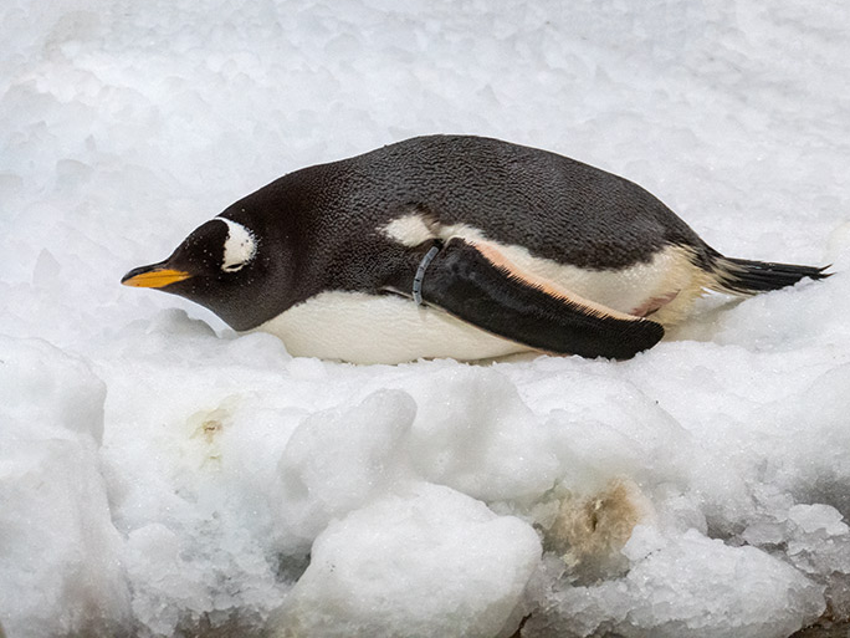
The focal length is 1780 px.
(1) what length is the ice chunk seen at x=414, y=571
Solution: around 0.25 m
